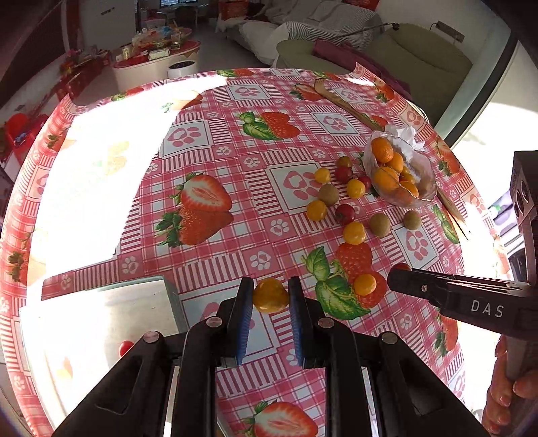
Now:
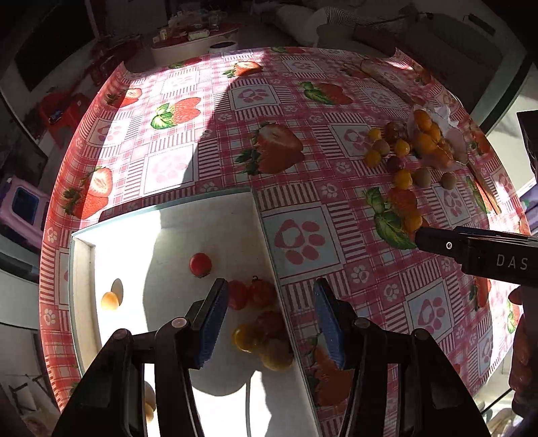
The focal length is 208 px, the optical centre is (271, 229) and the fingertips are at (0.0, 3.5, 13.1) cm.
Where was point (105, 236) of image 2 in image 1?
[47, 312]
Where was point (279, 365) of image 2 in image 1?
out of view
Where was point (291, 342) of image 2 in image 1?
[221, 429]
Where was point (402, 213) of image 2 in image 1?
[352, 275]
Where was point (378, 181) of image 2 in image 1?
[324, 238]
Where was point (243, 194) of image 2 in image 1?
[155, 282]
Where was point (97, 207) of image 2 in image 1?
[38, 274]
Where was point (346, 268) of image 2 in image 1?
[280, 351]
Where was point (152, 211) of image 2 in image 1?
[76, 297]
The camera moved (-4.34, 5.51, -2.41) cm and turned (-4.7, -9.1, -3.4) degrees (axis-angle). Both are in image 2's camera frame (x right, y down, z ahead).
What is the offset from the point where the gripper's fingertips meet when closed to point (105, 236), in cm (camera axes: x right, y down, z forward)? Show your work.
In image 1: (47, 312)
Lens distortion: too large to triangulate
Estimated depth ≈ 17.0 cm
Right of the camera ≈ -17.7 cm
Down from the camera ≈ 0.8 cm
Offset = (right, down, depth) − fingertips = (-17.7, 0.8, 17.0) − (0.0, 3.5, 13.1) = (-17.7, -2.7, 3.9) cm
Would closing now pinch that exact spot? no
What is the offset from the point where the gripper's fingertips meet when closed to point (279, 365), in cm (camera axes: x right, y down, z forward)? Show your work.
In image 1: out of view, so can't triangulate
Estimated depth ≈ 13.2 cm
Right of the camera ≈ 0.6 cm
Down from the camera ≈ 10.2 cm
Offset = (right, down, depth) − fingertips = (0.6, 10.2, 13.2) − (0.0, 3.5, 13.1) = (0.6, 6.7, 0.1) cm
Would closing now pinch that exact spot? no
